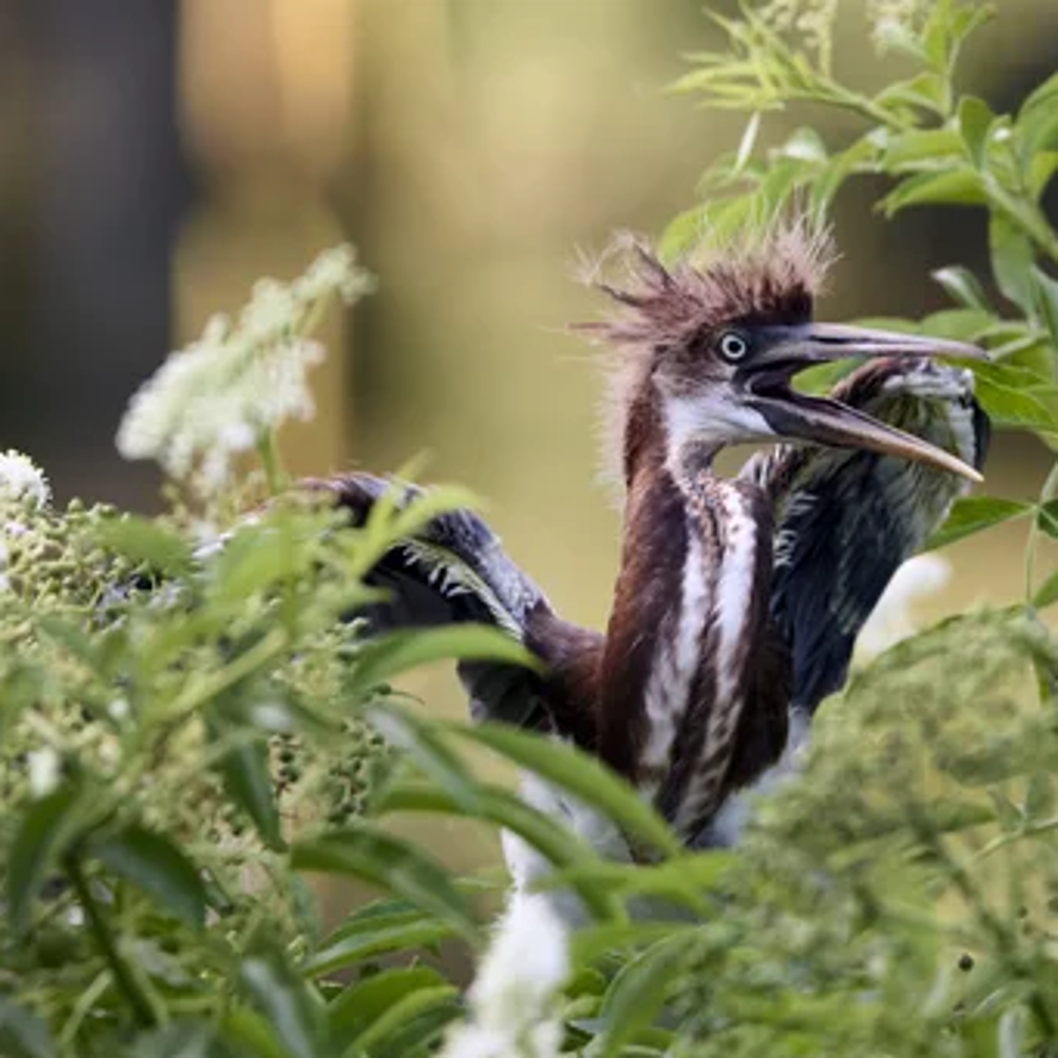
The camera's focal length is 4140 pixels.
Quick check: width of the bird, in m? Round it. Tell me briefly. The bird: about 0.2 m.
